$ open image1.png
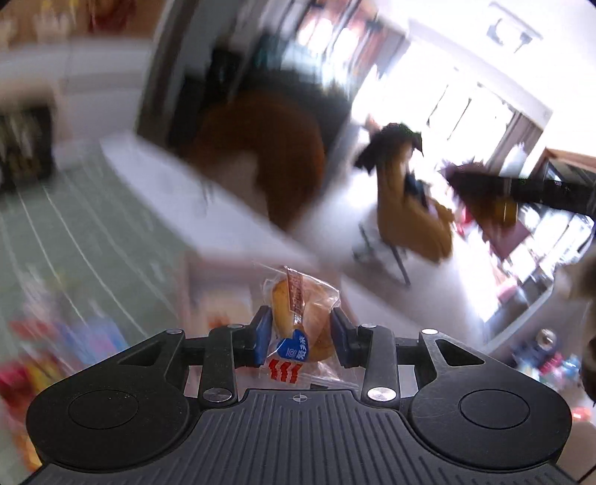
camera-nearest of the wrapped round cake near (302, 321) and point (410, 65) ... wrapped round cake near (302, 321)
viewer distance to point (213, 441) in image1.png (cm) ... 4
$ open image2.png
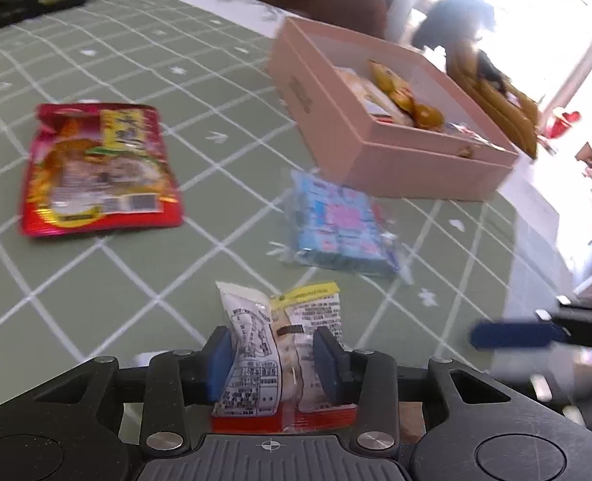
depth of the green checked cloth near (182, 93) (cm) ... 28
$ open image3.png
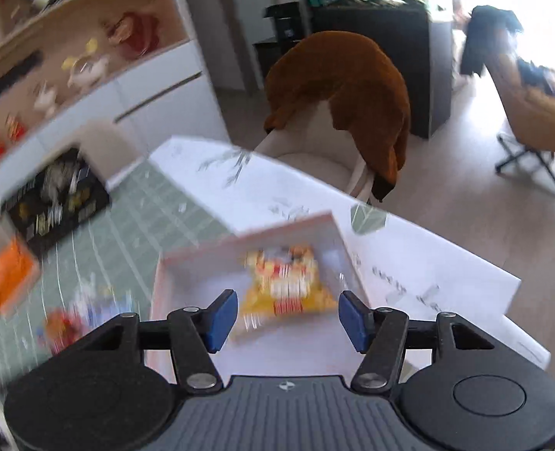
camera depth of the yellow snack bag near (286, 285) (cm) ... 27
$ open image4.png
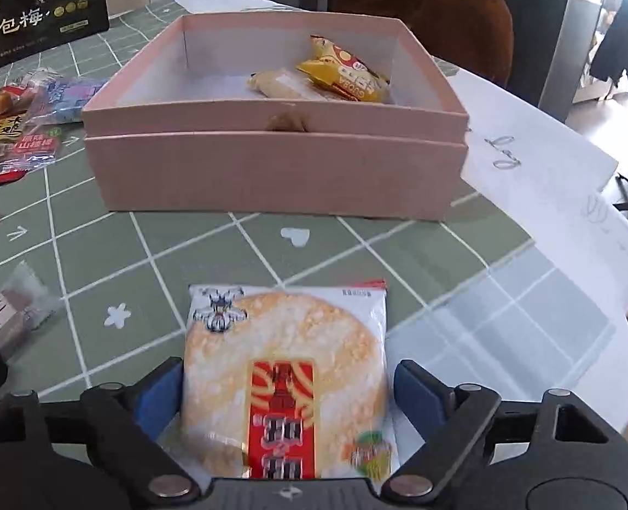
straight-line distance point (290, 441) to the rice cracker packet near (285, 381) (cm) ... 2
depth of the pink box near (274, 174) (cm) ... 20
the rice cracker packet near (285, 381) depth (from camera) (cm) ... 12
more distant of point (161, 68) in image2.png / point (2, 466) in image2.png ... point (161, 68) in image2.png
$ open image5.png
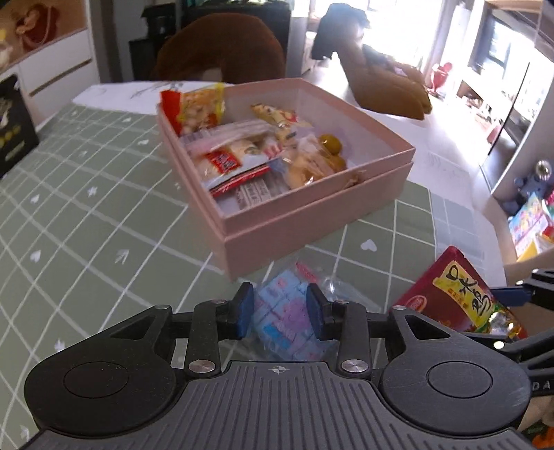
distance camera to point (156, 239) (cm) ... 21
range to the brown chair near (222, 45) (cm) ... 75
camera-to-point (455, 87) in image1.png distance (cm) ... 331
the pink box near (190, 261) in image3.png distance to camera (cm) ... 31
